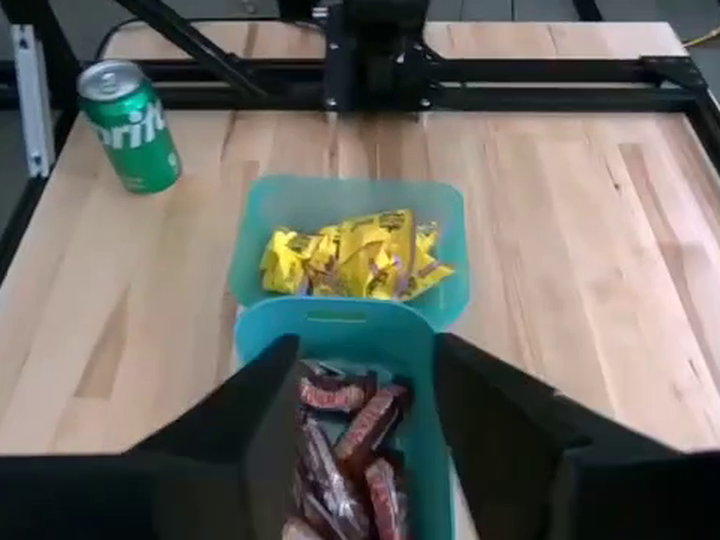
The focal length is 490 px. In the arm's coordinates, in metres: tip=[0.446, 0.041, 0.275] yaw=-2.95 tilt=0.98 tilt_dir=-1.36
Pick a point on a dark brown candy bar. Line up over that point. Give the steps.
Dark brown candy bar: at (384, 477)
Going straight down, the gripper lands at: (356, 524)
Gap right in the picture ~ 0.021 m
Gap up in the picture ~ 0.030 m
Picture right, in the arm's axes = (cos(yaw), sin(yaw)) = (cos(-2.95), sin(-2.95)) = (-0.982, -0.190)
Picture up, in the arm's axes = (-sin(yaw), cos(yaw)) = (0.190, -0.982)
Move = gap right * picture right + gap up * picture up = 0.021 * (-0.982, -0.190) + 0.030 * (0.190, -0.982) = (-0.015, -0.033) m
Goal = tip + move = (0.446, 0.041) + (-0.015, -0.033) = (0.431, 0.008) m
Distance to move = sqrt((-0.015)**2 + (-0.033)**2) = 0.036 m
Lined up before moving (within 0.02 m)? 0.036 >= 0.02, so no
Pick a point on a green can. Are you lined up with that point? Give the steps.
Green can: at (120, 105)
Going straight down, the gripper lands at: (356, 524)
Gap right in the picture ~ -0.194 m
Gap up in the picture ~ 0.308 m
Picture right, in the arm's axes = (cos(yaw), sin(yaw)) = (cos(-2.95), sin(-2.95)) = (-0.982, -0.190)
Picture up, in the arm's axes = (-sin(yaw), cos(yaw)) = (0.190, -0.982)
Move = gap right * picture right + gap up * picture up = -0.194 * (-0.982, -0.190) + 0.308 * (0.190, -0.982) = (0.249, -0.266) m
Goal = tip + move = (0.446, 0.041) + (0.249, -0.266) = (0.695, -0.225) m
Distance to move = sqrt(0.249**2 + (-0.266)**2) = 0.364 m
Lined up (within 0.02 m)? 0.364 >= 0.02, so no
